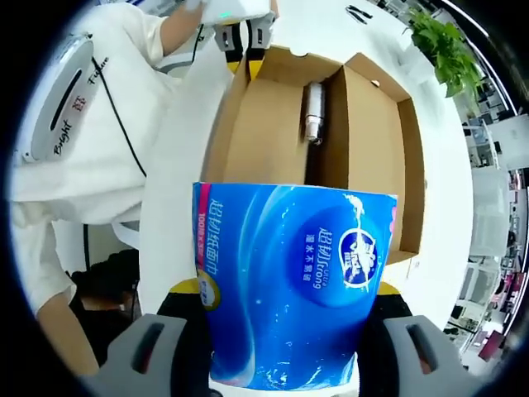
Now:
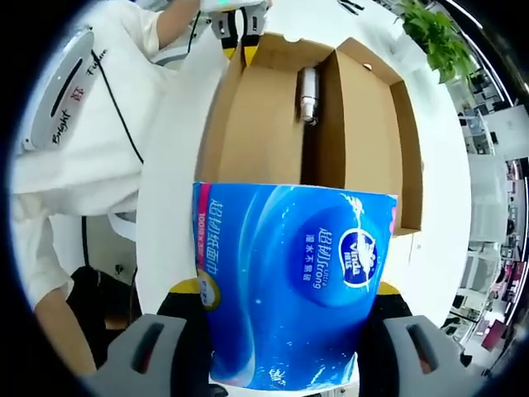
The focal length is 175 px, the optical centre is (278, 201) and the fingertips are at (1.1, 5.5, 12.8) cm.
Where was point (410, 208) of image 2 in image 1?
[410, 231]
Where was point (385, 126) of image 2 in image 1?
[390, 144]
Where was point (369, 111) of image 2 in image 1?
[375, 131]
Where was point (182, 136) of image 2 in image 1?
[185, 151]
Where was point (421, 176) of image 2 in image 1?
[423, 197]
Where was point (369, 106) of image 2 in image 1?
[375, 126]
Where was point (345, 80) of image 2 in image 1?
[352, 96]
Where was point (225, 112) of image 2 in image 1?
[230, 123]
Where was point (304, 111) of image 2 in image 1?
[309, 130]
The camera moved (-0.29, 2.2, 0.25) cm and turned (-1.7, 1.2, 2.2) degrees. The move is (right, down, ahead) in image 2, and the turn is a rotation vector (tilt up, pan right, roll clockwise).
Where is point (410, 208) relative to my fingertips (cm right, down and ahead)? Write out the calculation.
Match in image 1: (410, 231)
Lens distortion: too large to triangulate
Depth by eye: about 23.0 cm
Right of the camera: about 21.9 cm
Down from the camera: about 1.3 cm
From the fingertips = (right, down, depth) - fingertips = (21.9, 1.3, 23.0) - (1.1, 5.5, 12.8) = (20.8, -4.2, 10.2) cm
Between the fingers? no
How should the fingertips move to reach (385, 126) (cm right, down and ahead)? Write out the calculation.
Match in image 1: (390, 144)
Lens distortion: too large to triangulate
Depth by eye: about 22.9 cm
Right of the camera: about 17.6 cm
Down from the camera: about -12.4 cm
From the fingertips = (right, down, depth) - fingertips = (17.6, -12.4, 22.9) - (1.1, 5.5, 12.8) = (16.5, -17.9, 10.1) cm
Between the fingers? no
